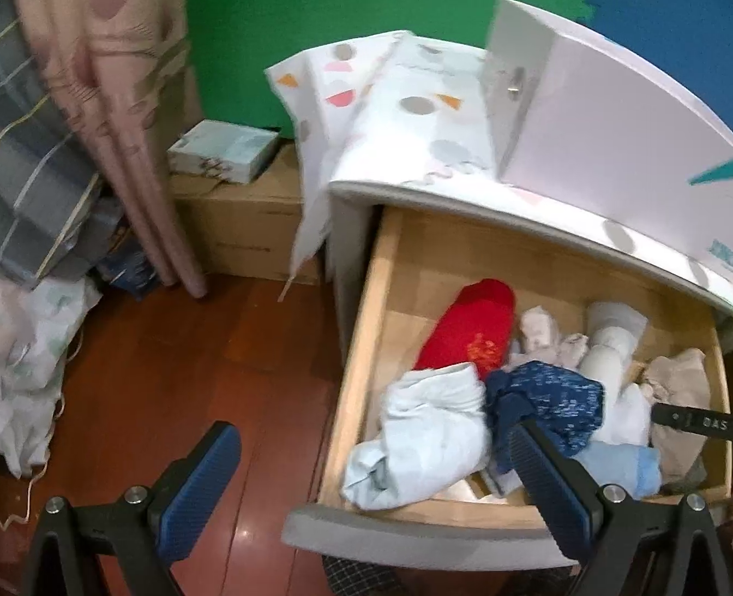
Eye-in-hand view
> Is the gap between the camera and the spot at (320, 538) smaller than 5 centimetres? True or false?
false
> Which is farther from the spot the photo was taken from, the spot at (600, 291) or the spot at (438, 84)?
spot at (600, 291)
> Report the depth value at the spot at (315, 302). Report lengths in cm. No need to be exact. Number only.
67
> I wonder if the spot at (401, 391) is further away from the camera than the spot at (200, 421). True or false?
false
